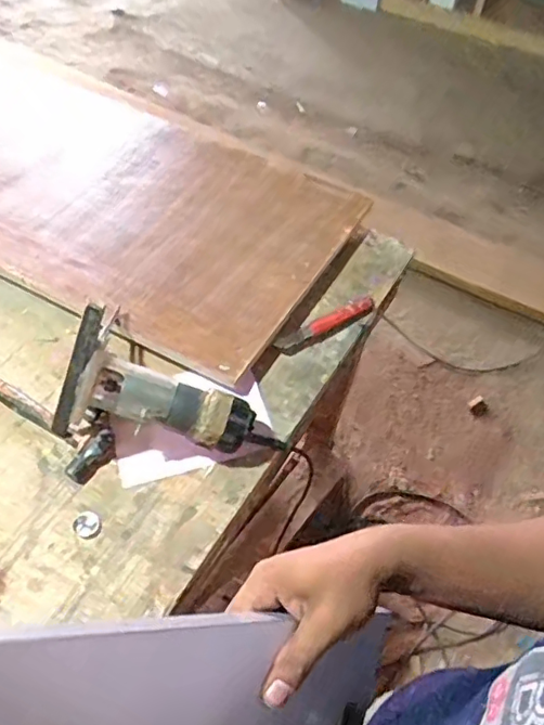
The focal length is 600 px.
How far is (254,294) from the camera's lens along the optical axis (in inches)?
39.07

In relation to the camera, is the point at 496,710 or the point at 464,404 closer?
the point at 496,710

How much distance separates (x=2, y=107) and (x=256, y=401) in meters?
0.95

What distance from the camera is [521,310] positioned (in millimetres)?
2234

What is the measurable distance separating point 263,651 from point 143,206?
874 mm

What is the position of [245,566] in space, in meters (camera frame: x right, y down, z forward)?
(-0.059, 0.449, 1.304)

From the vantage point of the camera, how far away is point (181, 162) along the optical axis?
116.8 cm

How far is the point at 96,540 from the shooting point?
2.437 ft

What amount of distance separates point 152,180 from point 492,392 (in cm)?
134.1

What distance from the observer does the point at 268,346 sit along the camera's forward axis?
3.047 ft

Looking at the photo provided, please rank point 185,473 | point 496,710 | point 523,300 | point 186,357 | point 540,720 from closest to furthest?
point 540,720 → point 496,710 → point 185,473 → point 186,357 → point 523,300

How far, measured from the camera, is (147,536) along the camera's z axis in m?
0.75

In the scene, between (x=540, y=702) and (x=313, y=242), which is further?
(x=313, y=242)

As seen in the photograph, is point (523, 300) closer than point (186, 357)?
No

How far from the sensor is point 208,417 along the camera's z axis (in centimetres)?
76.4

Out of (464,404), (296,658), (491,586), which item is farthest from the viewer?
(464,404)

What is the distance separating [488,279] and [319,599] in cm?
197.7

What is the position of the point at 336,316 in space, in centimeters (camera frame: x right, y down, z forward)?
(10.4, -7.3, 97.8)

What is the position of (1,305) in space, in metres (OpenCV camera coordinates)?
(-0.444, -0.093, 0.999)

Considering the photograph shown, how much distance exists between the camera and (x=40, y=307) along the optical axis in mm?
976

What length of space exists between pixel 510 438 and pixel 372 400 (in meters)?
0.43

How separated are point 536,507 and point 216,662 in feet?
5.11

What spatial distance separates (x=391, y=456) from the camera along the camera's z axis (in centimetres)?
176.4
